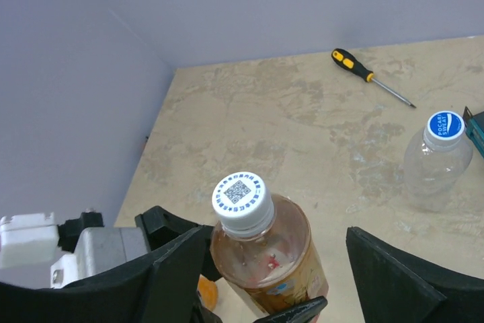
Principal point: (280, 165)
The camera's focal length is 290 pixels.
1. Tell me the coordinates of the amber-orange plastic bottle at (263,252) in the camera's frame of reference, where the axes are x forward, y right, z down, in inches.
(6.7, -0.4, 2.0)
